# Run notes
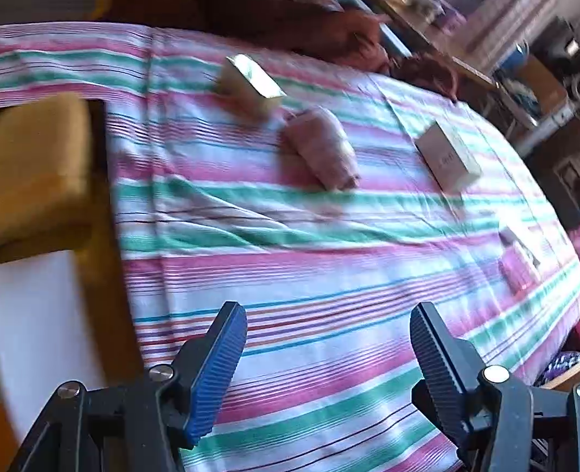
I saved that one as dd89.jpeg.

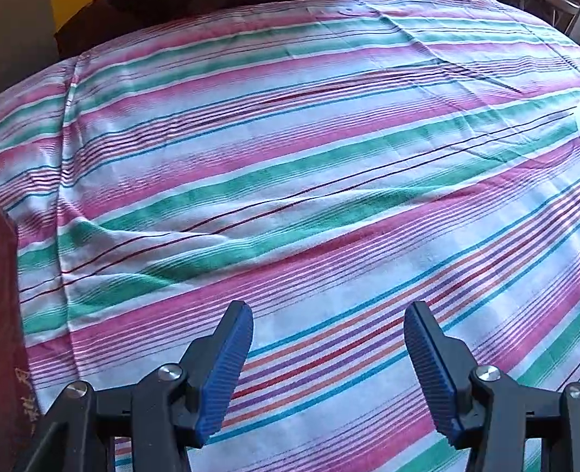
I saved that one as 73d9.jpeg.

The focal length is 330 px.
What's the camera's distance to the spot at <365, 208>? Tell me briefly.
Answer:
The spot at <365, 208> sits about 18.5 cm away.
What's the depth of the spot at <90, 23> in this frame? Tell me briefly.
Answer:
30.9 cm, roughly.
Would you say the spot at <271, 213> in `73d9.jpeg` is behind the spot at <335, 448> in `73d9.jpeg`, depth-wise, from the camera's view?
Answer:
yes
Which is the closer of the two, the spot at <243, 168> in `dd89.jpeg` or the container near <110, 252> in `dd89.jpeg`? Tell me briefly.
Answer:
The container near <110, 252> in `dd89.jpeg` is nearer.
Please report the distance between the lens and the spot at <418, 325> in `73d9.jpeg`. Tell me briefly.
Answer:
Looks like 9.5 cm.
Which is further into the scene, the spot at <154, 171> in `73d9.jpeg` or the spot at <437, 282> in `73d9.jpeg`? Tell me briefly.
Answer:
Probably the spot at <154, 171> in `73d9.jpeg`.
